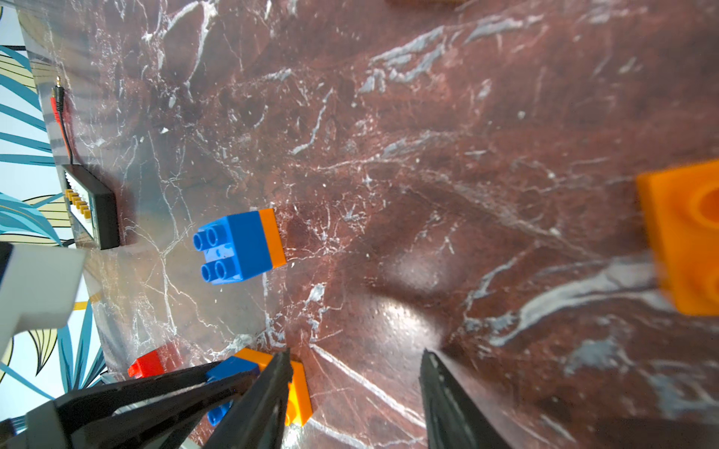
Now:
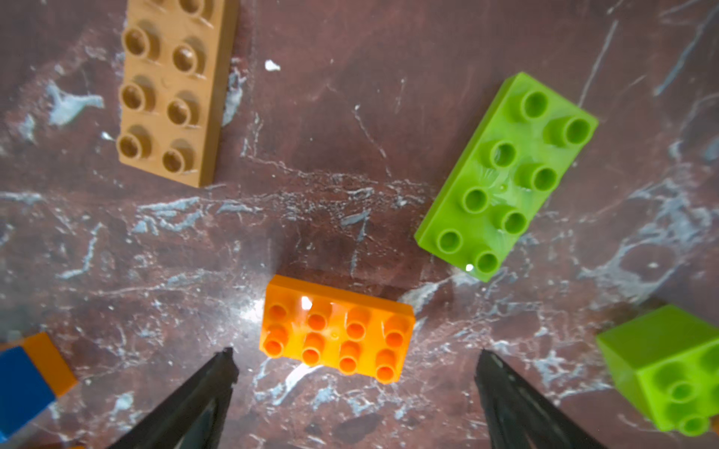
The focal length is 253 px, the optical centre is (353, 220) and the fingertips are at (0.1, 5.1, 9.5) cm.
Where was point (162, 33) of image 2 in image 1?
out of view
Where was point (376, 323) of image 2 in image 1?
out of view
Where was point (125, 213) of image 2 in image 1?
[356, 70]
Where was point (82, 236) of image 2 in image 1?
[314, 107]
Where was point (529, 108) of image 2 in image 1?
out of view
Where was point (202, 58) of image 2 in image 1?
out of view
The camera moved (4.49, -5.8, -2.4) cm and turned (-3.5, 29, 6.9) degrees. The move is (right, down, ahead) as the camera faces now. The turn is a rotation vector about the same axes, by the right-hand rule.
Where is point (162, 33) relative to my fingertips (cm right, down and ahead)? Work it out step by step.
Match in image 1: out of view, so can't triangulate
Depth by eye ≈ 8.4 cm
Right of the camera ≈ -6.3 cm
Down from the camera ≈ -5.8 cm
From the fingertips = (right, down, depth) − fingertips = (-6.3, -5.8, 8.4) − (0.1, 5.1, 9.5) = (-6.4, -10.9, -1.1) cm
Between the fingers? no
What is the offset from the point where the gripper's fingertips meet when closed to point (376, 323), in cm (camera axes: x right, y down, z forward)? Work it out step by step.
Match in image 1: out of view, so can't triangulate
Depth by eye ≈ 9.9 cm
Right of the camera ≈ 0.9 cm
Down from the camera ≈ 3.8 cm
From the fingertips = (right, down, depth) − fingertips = (0.9, 3.8, 9.9) − (0.1, 5.1, 9.5) = (0.8, -1.3, 0.4) cm
Between the fingers? maybe
